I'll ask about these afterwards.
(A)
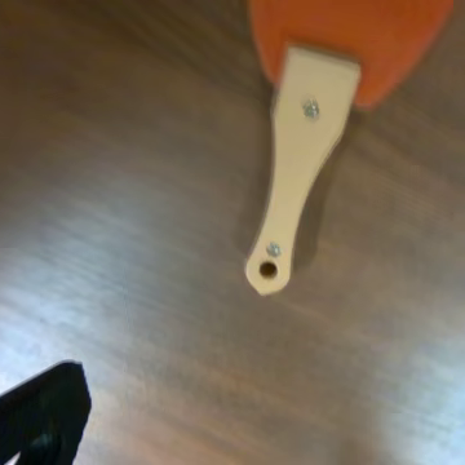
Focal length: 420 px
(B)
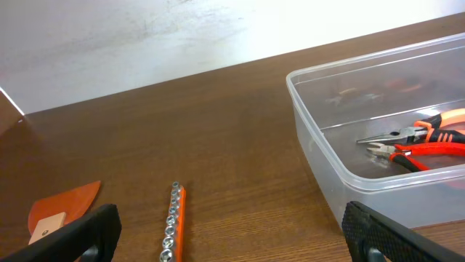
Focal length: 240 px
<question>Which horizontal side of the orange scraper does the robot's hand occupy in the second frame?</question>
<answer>right</answer>
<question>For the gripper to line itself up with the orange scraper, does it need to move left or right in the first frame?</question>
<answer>right</answer>
